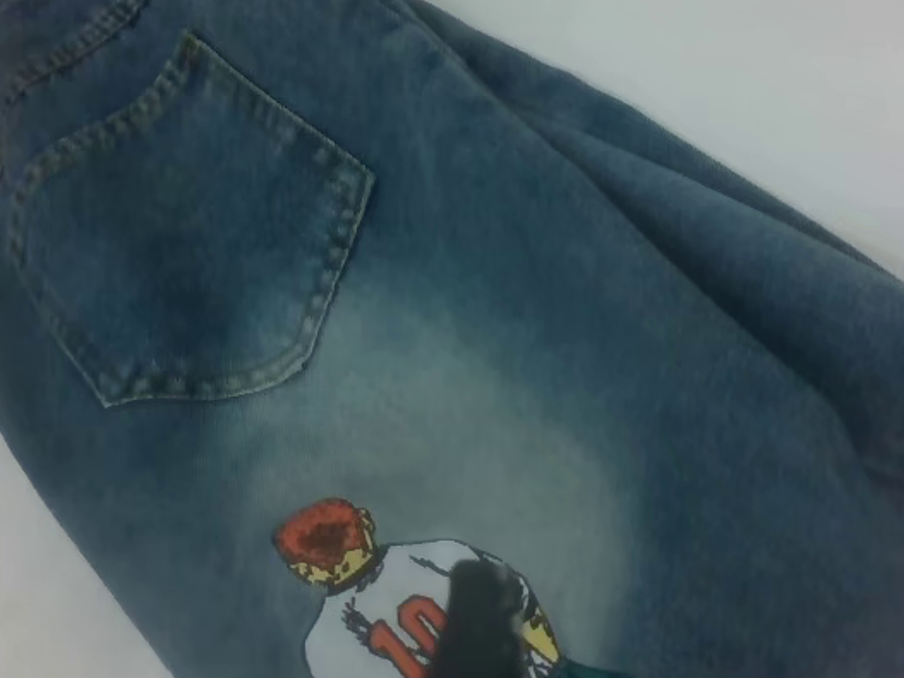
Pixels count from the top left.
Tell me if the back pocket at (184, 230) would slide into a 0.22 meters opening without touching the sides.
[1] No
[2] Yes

[2] Yes

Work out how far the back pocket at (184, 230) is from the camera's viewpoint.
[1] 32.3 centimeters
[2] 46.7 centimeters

[1] 32.3 centimeters

